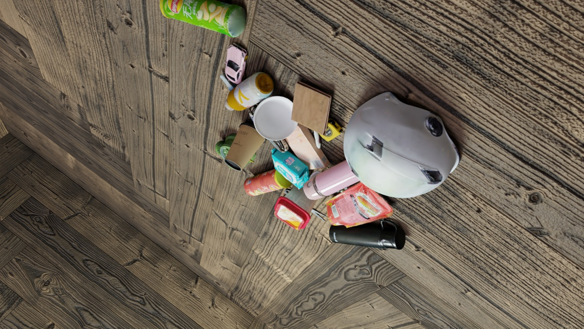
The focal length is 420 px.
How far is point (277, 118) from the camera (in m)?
1.082
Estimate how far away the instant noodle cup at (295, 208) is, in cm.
131.8
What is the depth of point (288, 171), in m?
1.218
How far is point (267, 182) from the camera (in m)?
1.355
